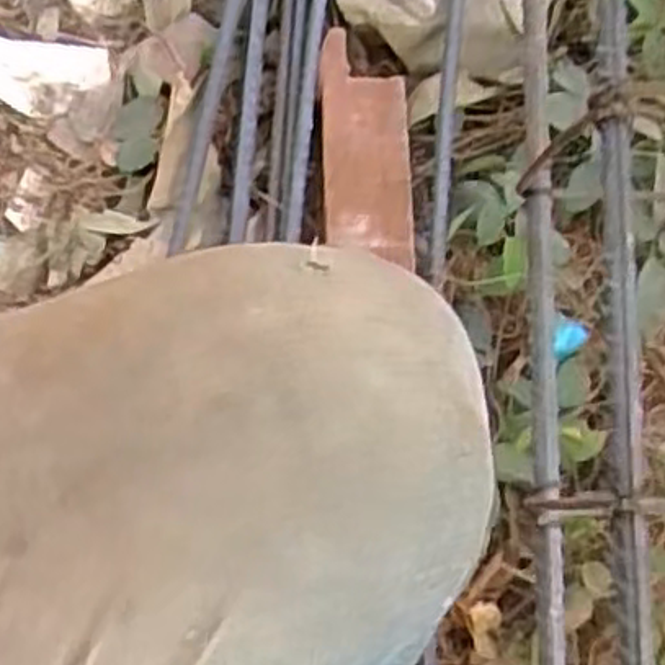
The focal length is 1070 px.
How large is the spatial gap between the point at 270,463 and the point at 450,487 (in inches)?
1.73

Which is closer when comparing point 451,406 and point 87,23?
point 451,406

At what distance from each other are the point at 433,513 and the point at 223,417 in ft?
0.176

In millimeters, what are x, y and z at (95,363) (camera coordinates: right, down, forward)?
(-55, 7, 249)

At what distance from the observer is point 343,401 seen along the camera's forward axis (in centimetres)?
24.2

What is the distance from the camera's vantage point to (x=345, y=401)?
24.3 cm

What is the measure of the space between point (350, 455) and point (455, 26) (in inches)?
20.43

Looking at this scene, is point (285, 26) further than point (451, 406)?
Yes

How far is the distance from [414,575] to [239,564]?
0.041 meters

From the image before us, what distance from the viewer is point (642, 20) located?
69.5cm

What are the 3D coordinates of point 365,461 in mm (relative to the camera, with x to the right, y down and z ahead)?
(7, 29, 243)

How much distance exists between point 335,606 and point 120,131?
1.612 ft

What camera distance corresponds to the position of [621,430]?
0.362m

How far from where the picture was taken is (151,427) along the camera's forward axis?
0.798ft

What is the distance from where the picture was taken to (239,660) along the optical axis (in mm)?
245

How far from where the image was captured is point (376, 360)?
0.821 ft

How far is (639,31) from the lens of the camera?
2.247 feet

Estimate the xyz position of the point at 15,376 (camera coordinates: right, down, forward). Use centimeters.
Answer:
(-7.7, 1.1, 25.7)

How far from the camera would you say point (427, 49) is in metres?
0.713

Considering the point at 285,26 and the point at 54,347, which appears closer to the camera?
the point at 54,347

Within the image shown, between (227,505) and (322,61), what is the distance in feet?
1.696
